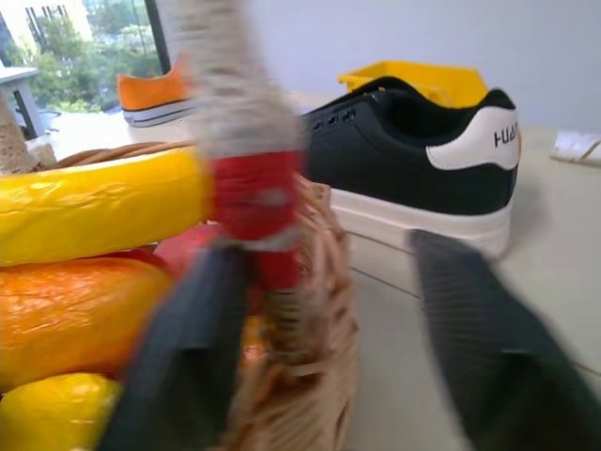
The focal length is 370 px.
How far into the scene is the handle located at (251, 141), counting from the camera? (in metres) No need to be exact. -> 0.07 metres
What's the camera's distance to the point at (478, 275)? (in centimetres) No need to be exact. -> 7 centimetres
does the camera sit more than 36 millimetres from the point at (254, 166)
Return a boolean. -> true
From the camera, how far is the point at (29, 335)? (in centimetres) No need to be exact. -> 13 centimetres
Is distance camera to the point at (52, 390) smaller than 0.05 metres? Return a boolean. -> false
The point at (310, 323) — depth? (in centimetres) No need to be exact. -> 10 centimetres
